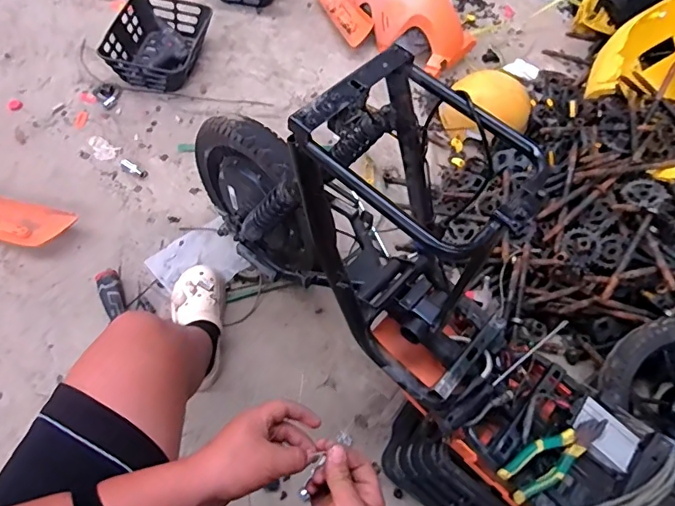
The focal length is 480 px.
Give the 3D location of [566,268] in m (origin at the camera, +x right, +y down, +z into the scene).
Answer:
(0.562, 0.039, 1.278)

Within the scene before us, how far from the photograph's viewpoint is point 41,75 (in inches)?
56.48

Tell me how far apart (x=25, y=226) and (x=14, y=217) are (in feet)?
0.143

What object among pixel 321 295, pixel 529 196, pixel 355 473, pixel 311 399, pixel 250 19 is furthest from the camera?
pixel 250 19

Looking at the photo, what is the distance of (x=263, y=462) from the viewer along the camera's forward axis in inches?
18.42

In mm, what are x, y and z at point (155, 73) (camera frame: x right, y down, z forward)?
(-574, -563, 1456)

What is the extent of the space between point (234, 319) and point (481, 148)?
0.930 m

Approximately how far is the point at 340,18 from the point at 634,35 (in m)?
0.933

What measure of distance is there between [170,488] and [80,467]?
91 mm

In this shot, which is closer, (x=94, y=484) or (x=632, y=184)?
(x=94, y=484)

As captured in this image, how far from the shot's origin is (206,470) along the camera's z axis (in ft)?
1.457

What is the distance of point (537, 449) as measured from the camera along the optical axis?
2.603ft

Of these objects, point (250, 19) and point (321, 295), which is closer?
point (321, 295)

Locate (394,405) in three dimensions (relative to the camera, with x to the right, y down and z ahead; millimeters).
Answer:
(126, 350, 1131)

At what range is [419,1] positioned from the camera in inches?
63.78

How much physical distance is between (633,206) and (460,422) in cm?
82.2

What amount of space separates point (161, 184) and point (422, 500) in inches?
39.72

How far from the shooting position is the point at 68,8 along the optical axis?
1632 mm

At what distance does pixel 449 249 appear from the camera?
21.98 inches

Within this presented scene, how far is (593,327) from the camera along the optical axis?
1.287 meters

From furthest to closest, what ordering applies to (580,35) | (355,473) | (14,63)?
1. (580,35)
2. (14,63)
3. (355,473)

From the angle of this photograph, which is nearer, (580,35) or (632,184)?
(632,184)

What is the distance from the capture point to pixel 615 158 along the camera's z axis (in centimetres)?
136.1
